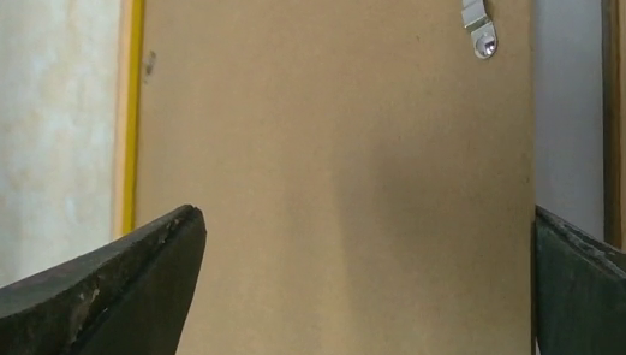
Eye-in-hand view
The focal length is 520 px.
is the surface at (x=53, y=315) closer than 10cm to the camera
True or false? true
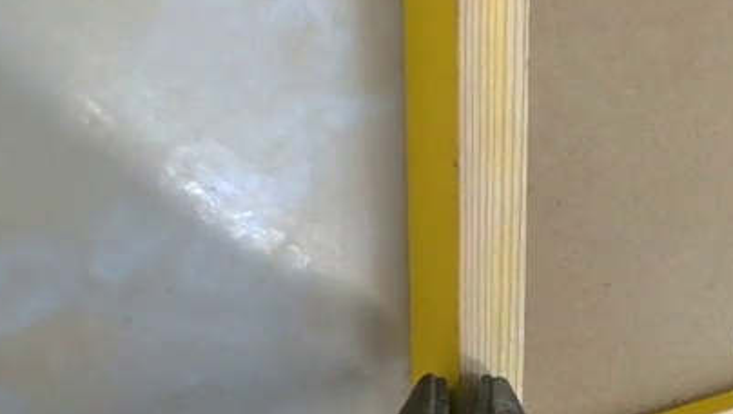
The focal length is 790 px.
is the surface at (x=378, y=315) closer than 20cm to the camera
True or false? true
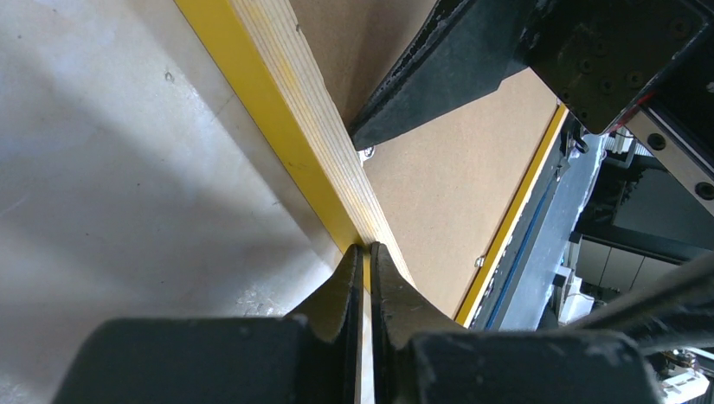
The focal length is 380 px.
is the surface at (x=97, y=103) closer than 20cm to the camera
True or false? true
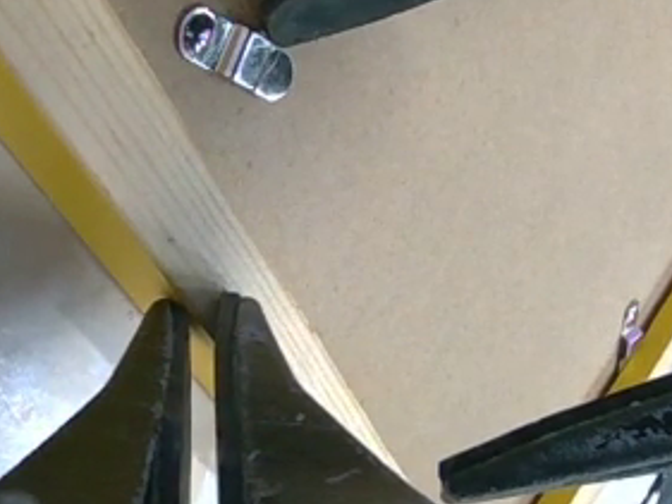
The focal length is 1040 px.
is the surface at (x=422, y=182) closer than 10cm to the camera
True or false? false
